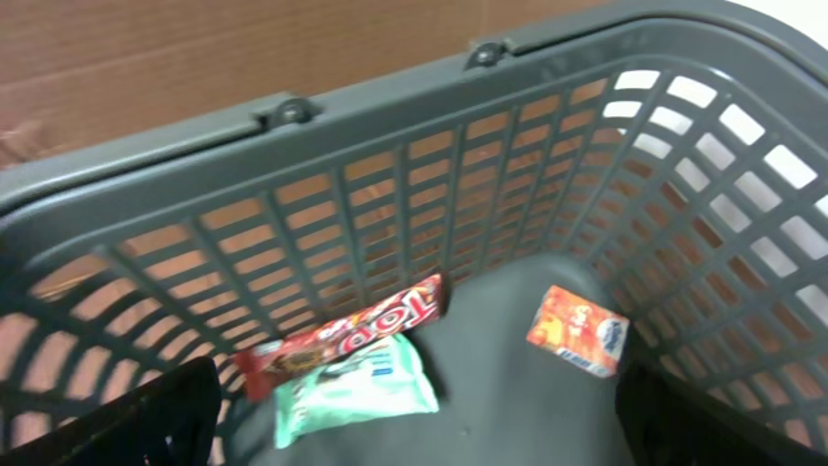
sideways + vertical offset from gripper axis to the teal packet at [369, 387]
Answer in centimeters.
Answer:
3.7 centimeters to the left and 17.5 centimeters down.
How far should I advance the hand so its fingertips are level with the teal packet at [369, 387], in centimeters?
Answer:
About 16.6 centimeters.
